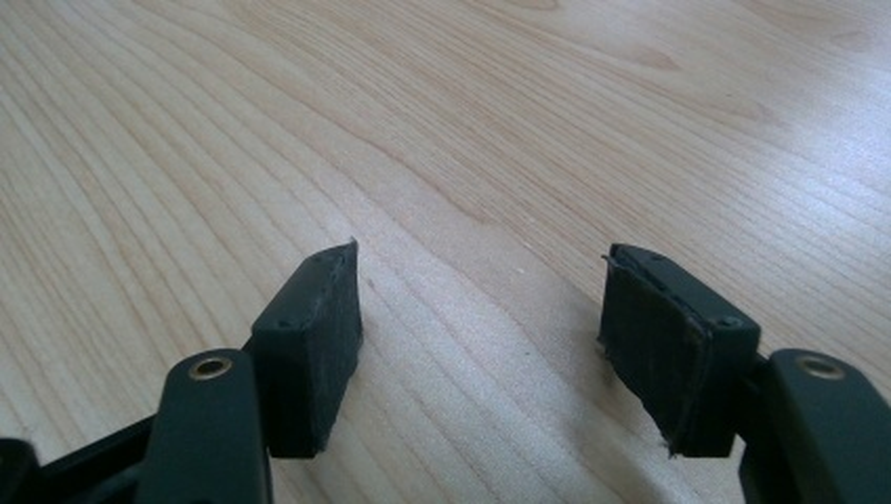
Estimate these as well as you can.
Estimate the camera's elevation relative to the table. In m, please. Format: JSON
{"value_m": 0.103}
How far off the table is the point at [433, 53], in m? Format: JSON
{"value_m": 0.000}
